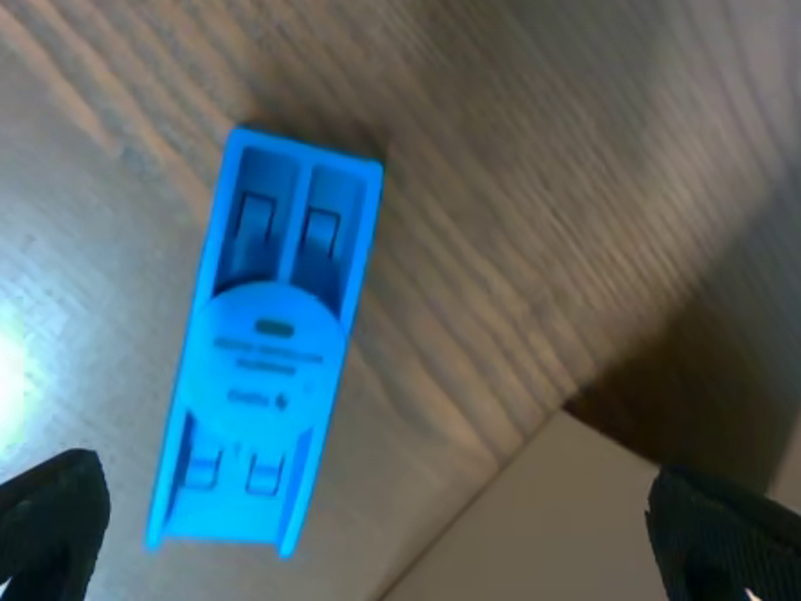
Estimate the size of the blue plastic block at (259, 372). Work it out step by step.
Physical size ~ 14.3 cm
Edges: (224, 538), (309, 145)
Apparent size = sqrt((309 - 224)**2 + (538 - 145)**2) = 402 px
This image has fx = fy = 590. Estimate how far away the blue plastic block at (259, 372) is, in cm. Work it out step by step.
Distance from the camera = focal length * physical size / apparent size = 590 * 14.3 / 402 = 21.0 cm
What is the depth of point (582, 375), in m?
0.256
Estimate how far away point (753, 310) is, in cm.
27.8
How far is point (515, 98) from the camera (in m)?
0.227
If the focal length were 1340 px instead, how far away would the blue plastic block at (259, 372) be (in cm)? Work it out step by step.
Distance from the camera = focal length * physical size / apparent size = 1340 * 14.3 / 402 = 47.7 cm
